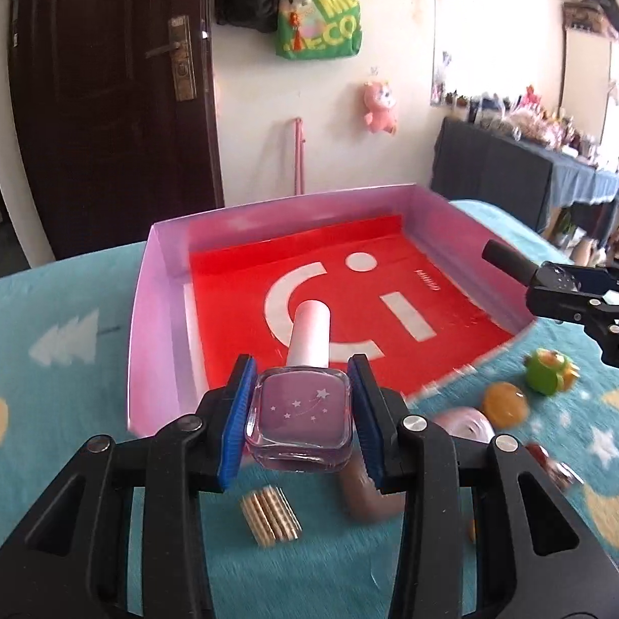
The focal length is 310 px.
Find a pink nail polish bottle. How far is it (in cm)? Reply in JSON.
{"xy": [298, 421], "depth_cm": 9.2}
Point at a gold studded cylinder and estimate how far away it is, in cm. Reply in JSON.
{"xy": [270, 517], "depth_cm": 12.5}
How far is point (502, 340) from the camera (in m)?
0.237
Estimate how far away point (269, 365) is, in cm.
22.9
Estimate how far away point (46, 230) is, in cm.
96.9
